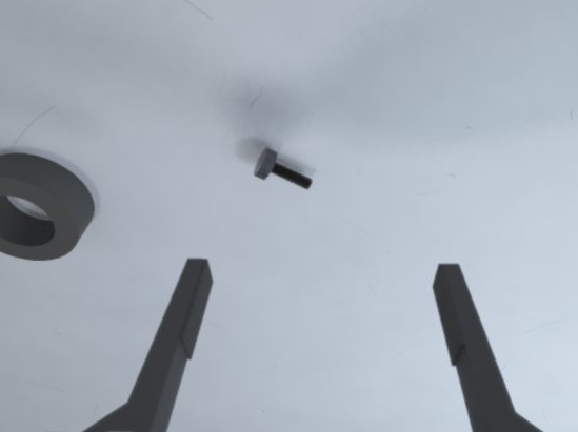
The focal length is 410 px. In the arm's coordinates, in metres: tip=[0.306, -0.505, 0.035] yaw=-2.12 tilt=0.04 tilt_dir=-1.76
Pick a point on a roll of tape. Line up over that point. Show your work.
Roll of tape: pixel (13, 222)
Going straight down, the gripper lands at: (318, 159)
Error right in the picture ≈ -0.153 m
Error up in the picture ≈ -0.032 m
Picture right, in the arm's axes = (cos(yaw), sin(yaw)) = (cos(-2.12), sin(-2.12)) = (-0.522, -0.853)
Picture up, in the arm's axes = (-sin(yaw), cos(yaw)) = (0.853, -0.522)
Move = error right × picture right + error up × picture up = -0.153 × (-0.522, -0.853) + (-0.032) × (0.853, -0.522) = (0.053, 0.147) m
Target = tip + move = (0.306, -0.505) + (0.053, 0.147) = (0.359, -0.358) m
Length of the move = √(0.053² + 0.147²) = 0.156 m
Already lined up (within 0.02 m)? 0.156 ≥ 0.02, so no
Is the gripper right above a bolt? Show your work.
Bolt: pixel (279, 169)
Going straight down, the gripper lands at: (318, 159)
Error right in the picture ≈ -0.018 m
Error up in the picture ≈ 0.001 m
Picture right, in the arm's axes = (cos(yaw), sin(yaw)) = (cos(-2.12), sin(-2.12)) = (-0.522, -0.853)
Picture up, in the arm's axes = (-sin(yaw), cos(yaw)) = (0.853, -0.522)
Move = error right × picture right + error up × picture up = -0.018 × (-0.522, -0.853) + 0.001 × (0.853, -0.522) = (0.010, 0.015) m
Target = tip + move = (0.306, -0.505) + (0.010, 0.015) = (0.316, -0.490) m
Length of the move = √(0.010² + 0.015²) = 0.018 m
Lined up (within 0.02 m)? 0.018 < 0.02, so yes
